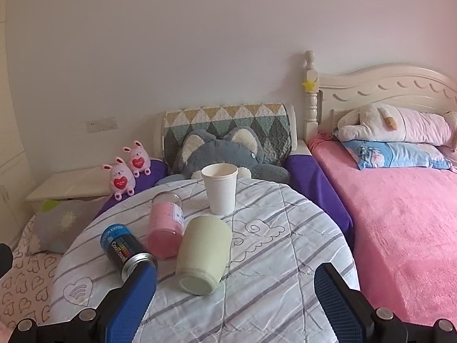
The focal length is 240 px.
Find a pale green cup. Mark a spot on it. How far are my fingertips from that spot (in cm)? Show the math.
Where the fingertips would meet: pixel (235, 269), depth ~ 12.9 cm
Pale green cup: pixel (204, 256), depth ~ 32.9 cm
Ahead = object depth - fingertip depth = 32.9 - 12.9 = 20.0 cm
Right of the fingertips ~ -4.1 cm
Down from the fingertips ~ 3.7 cm
Straight-line distance = sqrt(ahead**2 + right**2 + down**2) = sqrt(20.0**2 + (-4.1)**2 + 3.7**2) = 20.7 cm
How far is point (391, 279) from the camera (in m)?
0.499
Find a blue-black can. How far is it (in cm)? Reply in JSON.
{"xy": [124, 250], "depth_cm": 33.8}
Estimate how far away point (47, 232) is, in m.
1.041
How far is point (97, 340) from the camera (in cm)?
6.2
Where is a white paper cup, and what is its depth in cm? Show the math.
Position in the image: (220, 188)
Opposite edges: (205, 189), (236, 189)
Size in pixels = 236 - 205 = 31 px
Physical size ~ 6.2 cm
Distance = focal length * physical size / size in pixels = 240 * 6.2 / 31 = 48.0 cm
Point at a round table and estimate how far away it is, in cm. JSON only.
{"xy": [239, 326], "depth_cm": 28.4}
